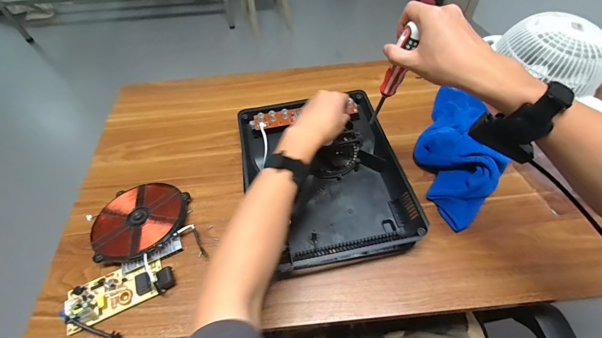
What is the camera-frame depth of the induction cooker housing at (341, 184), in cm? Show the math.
Edge pixels: (243, 189), (397, 159)
Physical size across the line of sight ~ 29.0 cm
Apparent size = sqrt((397 - 243)**2 + (189 - 159)**2) = 157 px
Focal length ~ 300 px
Depth = focal length * physical size / apparent size = 300 * 29.0 / 157 = 55.4 cm
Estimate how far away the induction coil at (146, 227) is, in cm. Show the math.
Edge pixels: (90, 235), (189, 201)
Physical size across the line of sight ~ 18.5 cm
Apparent size = sqrt((189 - 90)**2 + (235 - 201)**2) = 105 px
Depth = focal length * physical size / apparent size = 300 * 18.5 / 105 = 52.9 cm
